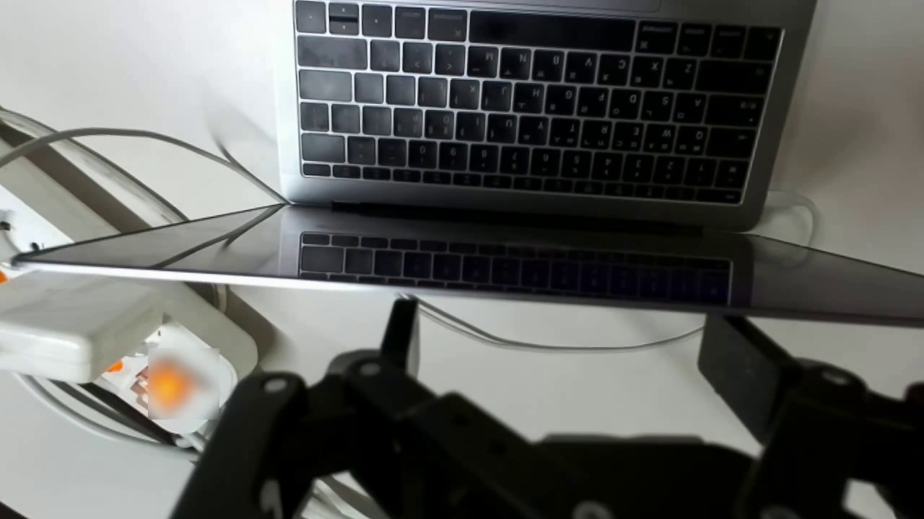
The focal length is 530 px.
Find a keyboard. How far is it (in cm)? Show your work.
Pixel: (463, 98)
Opposite edges: (299, 88), (761, 116)
Apparent span = √((761 − 299)² + (116 − 88)²) = 463 px
Physical span ≈ 27.7 cm
Depth = focal length × physical span ÷ apparent span = 530 × 27.7 ÷ 463 = 31.7 cm
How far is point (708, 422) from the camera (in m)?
0.40
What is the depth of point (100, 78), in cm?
33.0
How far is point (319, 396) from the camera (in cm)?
11.2
